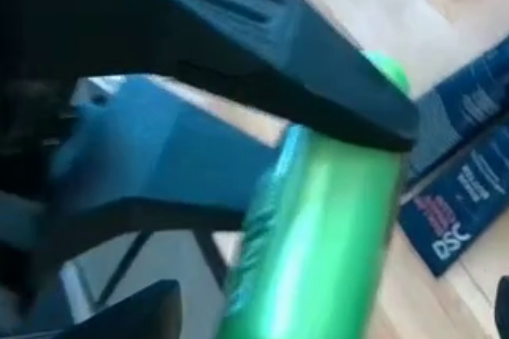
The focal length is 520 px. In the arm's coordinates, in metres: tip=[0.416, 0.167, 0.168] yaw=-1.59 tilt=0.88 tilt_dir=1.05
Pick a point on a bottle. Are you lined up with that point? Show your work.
Bottle: at (305, 268)
Where the gripper would land, going straight down: (355, 311)
Offset right in the image ≈ 0.008 m (measured parallel to the ground, though from here the point appears left of the landing spot)
Offset up in the image ≈ 0.010 m
Image right, in the arm's axes = (cos(yaw), sin(yaw)) = (cos(-1.59), sin(-1.59)) = (-0.019, -1.000)
Image up, in the arm's axes = (-sin(yaw), cos(yaw)) = (1.000, -0.019)
Move = offset right × image right + offset up × image up = 0.008 × (-0.019, -1.000) + 0.010 × (1.000, -0.019) = (0.010, -0.008) m
Target = tip + move = (0.416, 0.167) + (0.010, -0.008) = (0.426, 0.159) m
Length of the move = √(0.010² + (-0.008)²) = 0.013 m
Lined up (within 0.02 m)? 0.013 < 0.02, so yes
